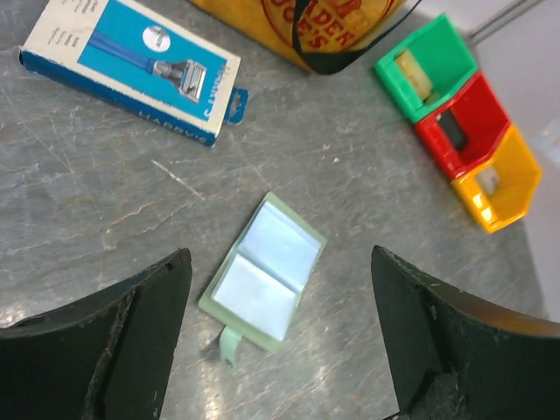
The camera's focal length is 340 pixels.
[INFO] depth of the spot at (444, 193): 612 millimetres
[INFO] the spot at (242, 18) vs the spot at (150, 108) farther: the spot at (242, 18)
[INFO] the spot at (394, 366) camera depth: 119 millimetres
